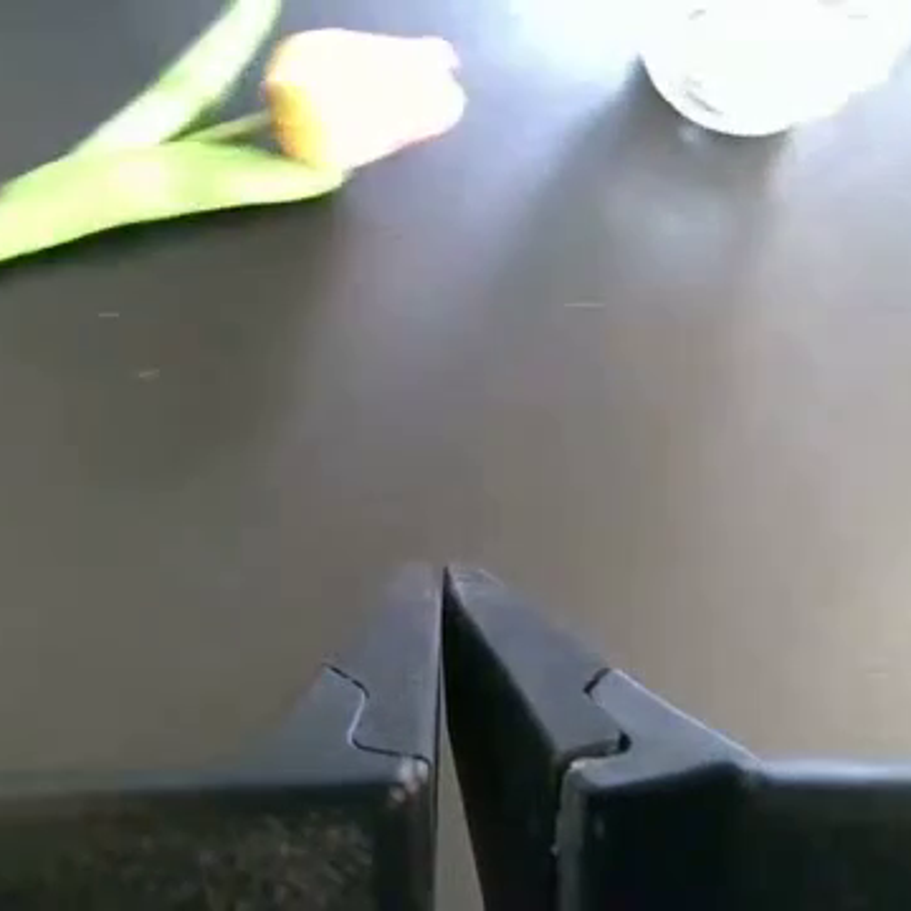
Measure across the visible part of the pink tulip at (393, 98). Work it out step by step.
Physical span ≈ 5.1 cm
Endpoints: (266, 98), (464, 98)
Span in pixels = 464 - 266 = 198 px
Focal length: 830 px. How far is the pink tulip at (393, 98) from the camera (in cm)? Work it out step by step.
Depth = focal length · physical span / span in pixels = 830 · 5.1 / 198 = 21.4 cm
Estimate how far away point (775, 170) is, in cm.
26.6
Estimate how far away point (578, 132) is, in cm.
25.5
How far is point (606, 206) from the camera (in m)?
0.247
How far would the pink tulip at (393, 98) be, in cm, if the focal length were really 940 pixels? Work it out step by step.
Depth = focal length · physical span / span in pixels = 940 · 5.1 / 198 = 24.2 cm
